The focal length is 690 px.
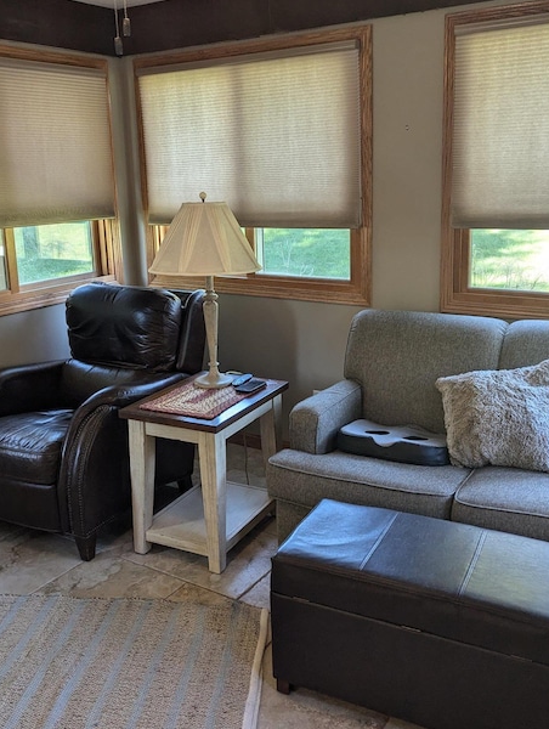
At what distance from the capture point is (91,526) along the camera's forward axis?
2938 mm

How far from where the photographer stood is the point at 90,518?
2.93 metres

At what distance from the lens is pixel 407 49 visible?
3063 mm

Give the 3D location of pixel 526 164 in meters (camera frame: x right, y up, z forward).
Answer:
(1.07, 0.85, 2.88)

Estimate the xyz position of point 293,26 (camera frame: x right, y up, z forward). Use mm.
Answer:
(94, 1680, 3310)

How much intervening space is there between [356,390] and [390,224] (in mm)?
850

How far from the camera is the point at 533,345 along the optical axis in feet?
9.25

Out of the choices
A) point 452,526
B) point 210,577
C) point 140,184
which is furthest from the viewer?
point 140,184

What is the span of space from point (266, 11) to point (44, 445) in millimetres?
2349

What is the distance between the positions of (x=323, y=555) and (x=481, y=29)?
2.25 meters

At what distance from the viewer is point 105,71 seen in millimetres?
3886

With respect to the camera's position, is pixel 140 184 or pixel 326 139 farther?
pixel 140 184

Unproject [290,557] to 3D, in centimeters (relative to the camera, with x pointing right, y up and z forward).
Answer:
(5, -58, 213)

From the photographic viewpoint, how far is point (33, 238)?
3763mm

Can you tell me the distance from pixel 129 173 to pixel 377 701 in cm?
321

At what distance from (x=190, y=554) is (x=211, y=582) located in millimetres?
251

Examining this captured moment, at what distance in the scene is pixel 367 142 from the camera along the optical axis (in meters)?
3.26

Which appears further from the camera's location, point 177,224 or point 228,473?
point 228,473

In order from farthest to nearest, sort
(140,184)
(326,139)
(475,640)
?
(140,184) → (326,139) → (475,640)

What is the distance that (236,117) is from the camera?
11.8 ft

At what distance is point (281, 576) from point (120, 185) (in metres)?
2.79

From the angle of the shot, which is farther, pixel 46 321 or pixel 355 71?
pixel 46 321

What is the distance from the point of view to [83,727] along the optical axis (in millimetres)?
2121
